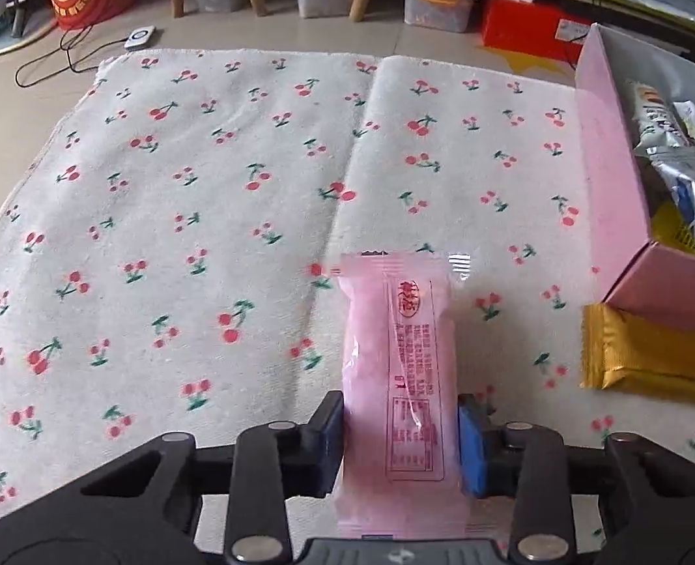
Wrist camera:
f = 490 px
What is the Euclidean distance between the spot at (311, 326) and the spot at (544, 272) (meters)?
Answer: roughly 0.100 m
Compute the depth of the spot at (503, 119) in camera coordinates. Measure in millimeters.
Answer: 252 mm.
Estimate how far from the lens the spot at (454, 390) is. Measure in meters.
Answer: The spot at (454, 390) sits about 0.138 m away.
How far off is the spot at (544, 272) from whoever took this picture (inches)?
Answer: Maybe 7.7 in.
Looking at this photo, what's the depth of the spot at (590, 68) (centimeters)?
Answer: Roughly 24.4 cm.
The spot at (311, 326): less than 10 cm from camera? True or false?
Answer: false
